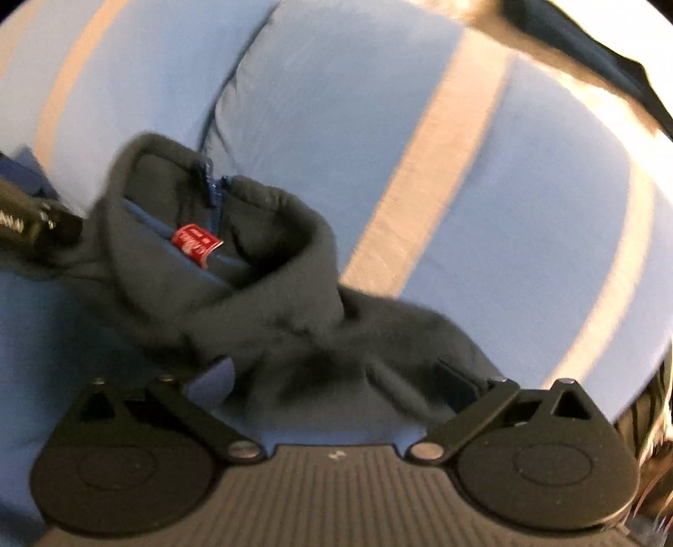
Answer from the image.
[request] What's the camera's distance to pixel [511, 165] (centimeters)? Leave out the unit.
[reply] 20.3
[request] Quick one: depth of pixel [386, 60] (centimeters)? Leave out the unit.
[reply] 19.4
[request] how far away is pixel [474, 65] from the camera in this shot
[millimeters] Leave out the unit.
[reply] 189
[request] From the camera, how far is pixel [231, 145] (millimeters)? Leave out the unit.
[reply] 220
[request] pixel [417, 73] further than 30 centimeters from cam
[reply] no
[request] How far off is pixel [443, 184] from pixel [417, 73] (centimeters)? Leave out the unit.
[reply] 9.3
